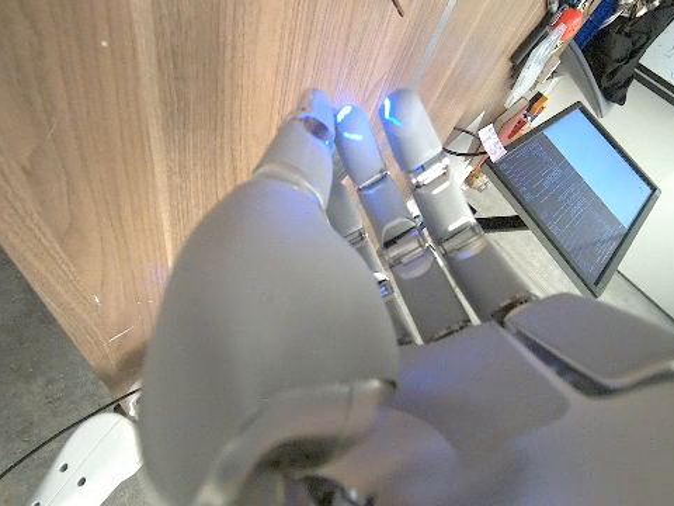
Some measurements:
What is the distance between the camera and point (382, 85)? 40.6 centimetres
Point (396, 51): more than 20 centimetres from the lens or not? yes
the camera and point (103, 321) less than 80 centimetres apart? yes
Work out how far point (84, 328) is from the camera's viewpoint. 33.4 centimetres
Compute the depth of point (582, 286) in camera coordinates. 68.5 centimetres
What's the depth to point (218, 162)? 30.6 centimetres
